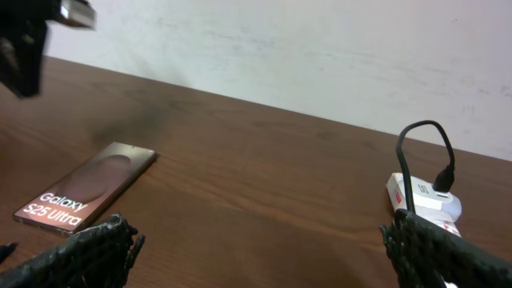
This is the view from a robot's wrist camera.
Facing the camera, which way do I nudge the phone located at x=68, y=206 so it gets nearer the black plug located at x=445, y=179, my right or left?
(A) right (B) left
(B) left
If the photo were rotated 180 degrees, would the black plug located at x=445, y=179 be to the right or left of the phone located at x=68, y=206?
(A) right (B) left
(B) left
